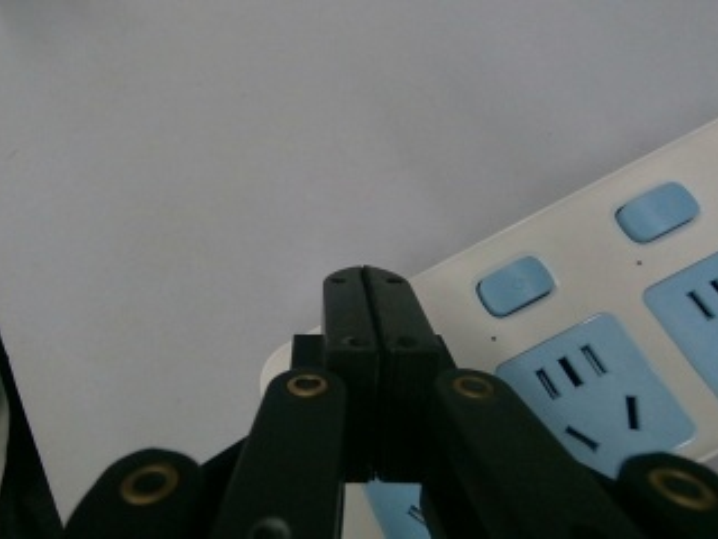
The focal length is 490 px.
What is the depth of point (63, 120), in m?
0.22
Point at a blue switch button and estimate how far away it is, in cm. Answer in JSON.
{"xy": [660, 209], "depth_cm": 12.6}
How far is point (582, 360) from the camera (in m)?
0.12
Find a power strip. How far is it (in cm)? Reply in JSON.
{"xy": [613, 304], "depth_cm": 12.2}
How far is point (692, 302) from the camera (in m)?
0.12
